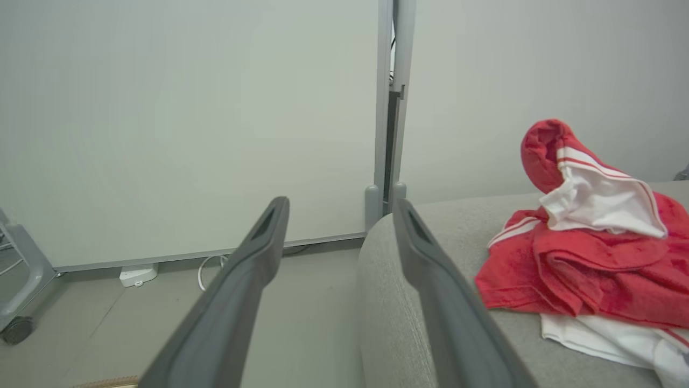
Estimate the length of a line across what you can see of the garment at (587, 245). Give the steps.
Actual size ≈ 14.4 cm
Opposite edges: (580, 314), (598, 159)
Apparent size = √((598 - 580)² + (314 - 159)²) = 156 px
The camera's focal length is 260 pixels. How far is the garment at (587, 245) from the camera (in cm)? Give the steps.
Distance from the camera = focal length · actual size / apparent size = 260 · 14.4 / 156 = 24.0 cm
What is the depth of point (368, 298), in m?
0.37
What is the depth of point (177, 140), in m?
0.59
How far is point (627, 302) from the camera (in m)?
0.21
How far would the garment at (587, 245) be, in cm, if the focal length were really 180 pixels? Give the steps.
Distance from the camera = focal length · actual size / apparent size = 180 · 14.4 / 156 = 16.6 cm
